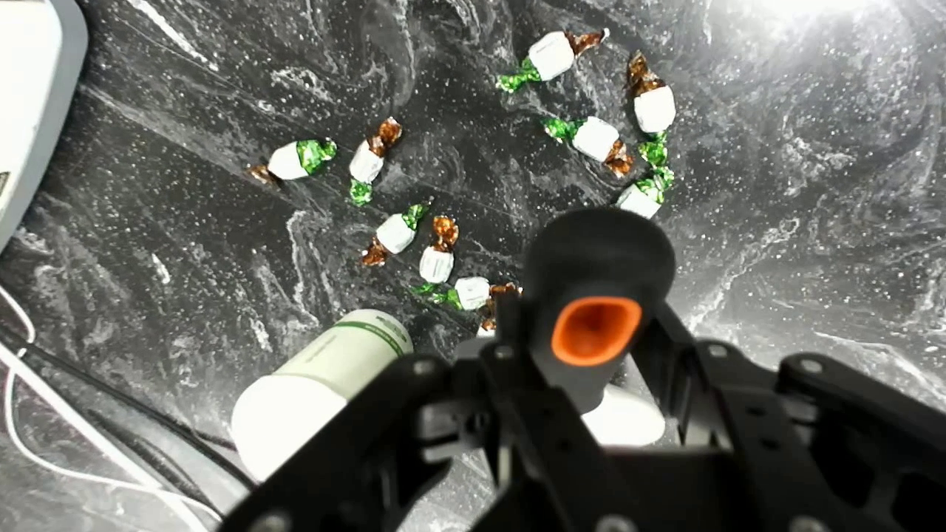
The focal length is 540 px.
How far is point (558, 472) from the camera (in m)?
0.081
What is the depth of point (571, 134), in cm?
31.3
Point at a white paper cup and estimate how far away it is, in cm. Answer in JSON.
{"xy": [287, 405], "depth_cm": 28.9}
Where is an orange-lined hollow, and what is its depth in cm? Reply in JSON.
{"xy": [599, 320], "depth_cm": 15.4}
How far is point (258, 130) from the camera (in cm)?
35.3
